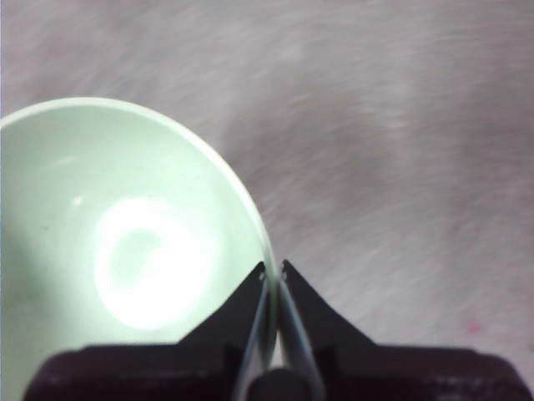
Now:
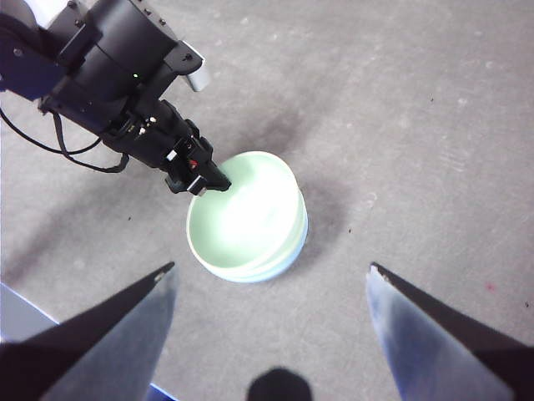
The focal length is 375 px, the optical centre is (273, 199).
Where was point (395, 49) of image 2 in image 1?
out of view
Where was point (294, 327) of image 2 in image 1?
out of view
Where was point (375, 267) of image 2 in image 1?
on the gripper
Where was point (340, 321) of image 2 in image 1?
out of view
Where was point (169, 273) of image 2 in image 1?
on the gripper
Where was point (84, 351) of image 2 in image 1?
on the gripper
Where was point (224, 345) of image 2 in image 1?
out of view
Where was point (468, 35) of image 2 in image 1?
out of view
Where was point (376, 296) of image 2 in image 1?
on the gripper
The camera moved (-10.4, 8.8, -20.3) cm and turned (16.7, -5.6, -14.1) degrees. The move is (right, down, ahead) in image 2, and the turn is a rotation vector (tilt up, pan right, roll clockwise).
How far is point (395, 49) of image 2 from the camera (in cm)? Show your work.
Match in image 1: out of view, so can't triangulate
Depth ~ 60.3 cm
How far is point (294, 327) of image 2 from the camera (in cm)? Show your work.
Match in image 1: out of view, so can't triangulate
Depth ~ 41.5 cm
